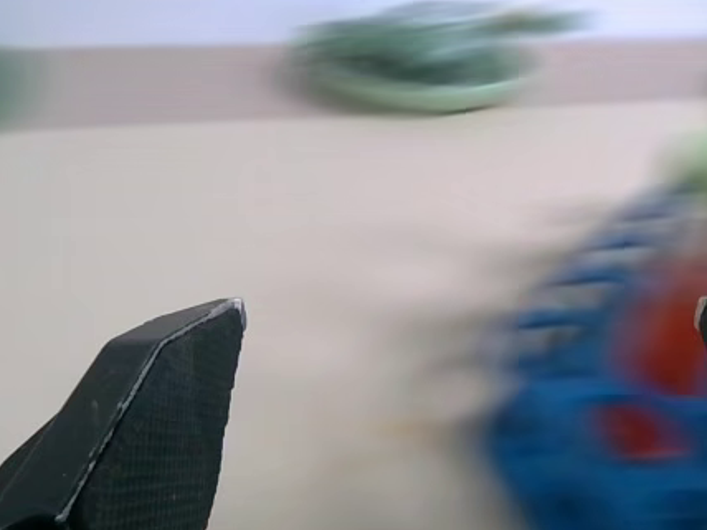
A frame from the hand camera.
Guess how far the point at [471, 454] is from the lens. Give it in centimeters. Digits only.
22.1

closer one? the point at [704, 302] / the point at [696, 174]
point at [704, 302]

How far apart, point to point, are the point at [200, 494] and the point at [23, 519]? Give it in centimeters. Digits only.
2.8

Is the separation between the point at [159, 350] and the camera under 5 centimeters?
Nope

